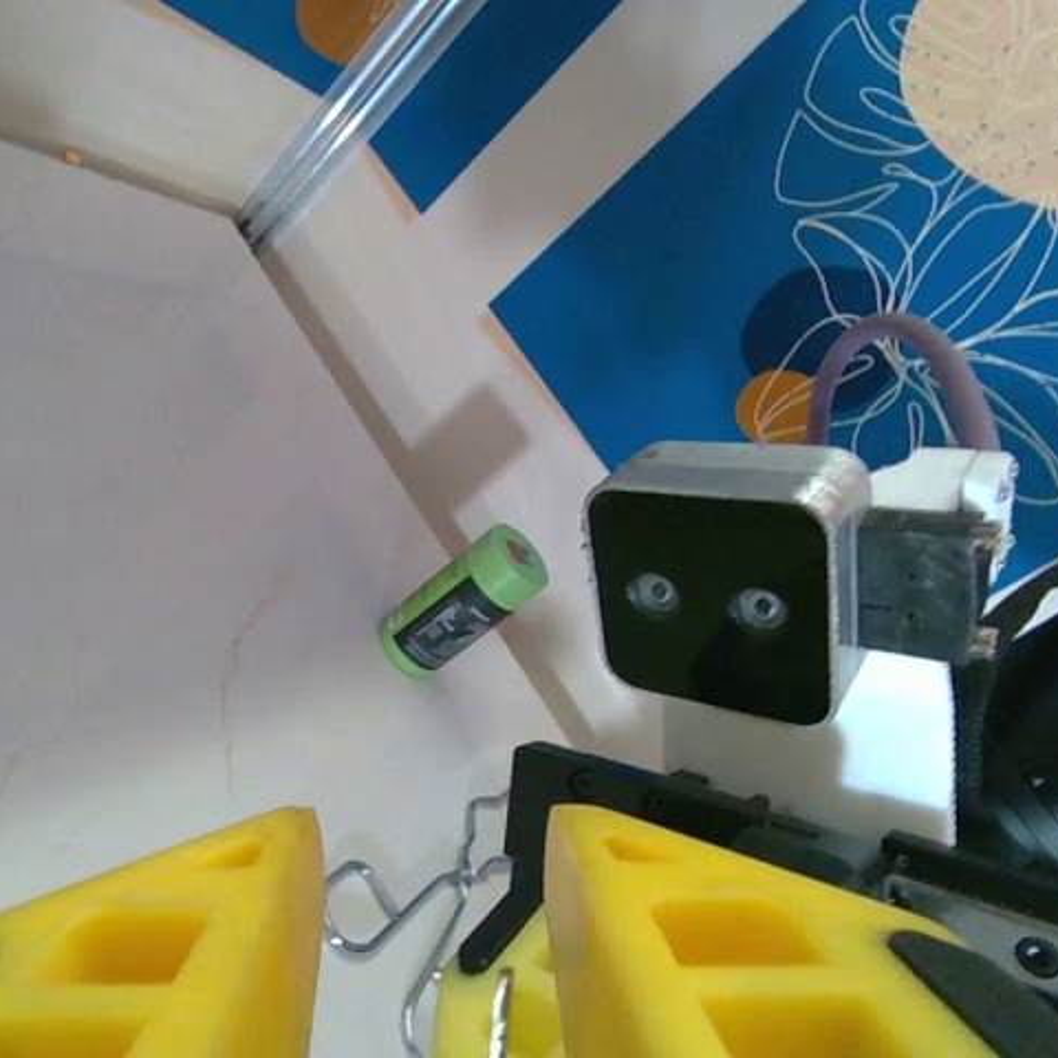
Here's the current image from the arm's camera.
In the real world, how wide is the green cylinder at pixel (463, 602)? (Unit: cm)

around 4.8 centimeters

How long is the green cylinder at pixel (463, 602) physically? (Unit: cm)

around 11.6 centimeters

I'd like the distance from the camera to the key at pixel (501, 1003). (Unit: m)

around 0.118 meters

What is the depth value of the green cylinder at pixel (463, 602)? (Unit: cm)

around 53.0 centimeters

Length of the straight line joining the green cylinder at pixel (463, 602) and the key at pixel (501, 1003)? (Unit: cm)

around 41.3 centimeters

